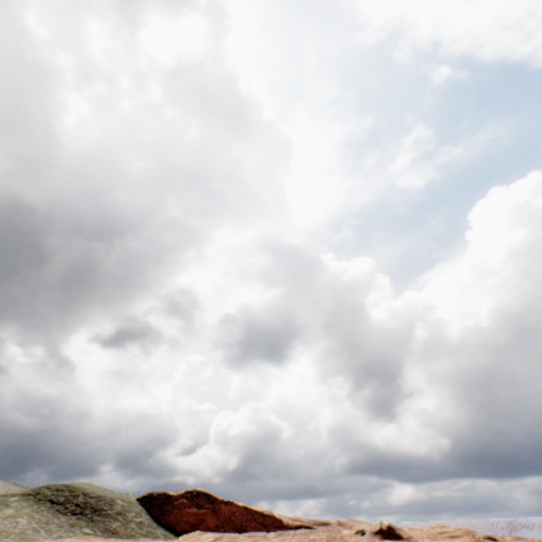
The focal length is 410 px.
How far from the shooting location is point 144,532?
47350mm

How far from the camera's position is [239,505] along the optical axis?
5794 cm

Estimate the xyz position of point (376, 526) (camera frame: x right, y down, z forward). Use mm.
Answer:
(9613, 24272, 36215)

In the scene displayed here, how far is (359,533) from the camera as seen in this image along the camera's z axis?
138 feet

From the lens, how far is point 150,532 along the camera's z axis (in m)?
48.1

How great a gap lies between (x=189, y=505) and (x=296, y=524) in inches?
696

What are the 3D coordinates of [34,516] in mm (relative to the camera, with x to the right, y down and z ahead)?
(-28704, 30206, 42786)

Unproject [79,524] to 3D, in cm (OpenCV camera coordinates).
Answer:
(-2356, 3159, 4364)

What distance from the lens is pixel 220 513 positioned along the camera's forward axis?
56.5 m

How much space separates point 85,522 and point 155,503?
1423cm

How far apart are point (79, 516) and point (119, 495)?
13.0 metres

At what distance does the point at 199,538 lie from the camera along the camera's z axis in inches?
1066

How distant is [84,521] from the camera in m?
45.2

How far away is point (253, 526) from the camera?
57151 mm

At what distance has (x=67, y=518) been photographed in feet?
147
